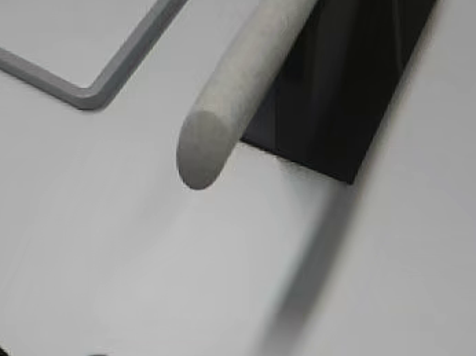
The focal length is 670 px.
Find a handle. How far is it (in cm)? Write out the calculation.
Pixel: (234, 92)
Endpoints: (225, 53), (271, 80)
Size in pixels = √((271 − 225)² + (80 − 53)²) = 53 px
Real size ≈ 1.9 cm
Distance from the camera = focal length × real size ÷ size in pixels = 670 × 1.9 ÷ 53 = 24.0 cm
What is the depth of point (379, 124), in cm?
40.4
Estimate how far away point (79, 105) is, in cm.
39.6
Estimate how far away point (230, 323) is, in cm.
35.7
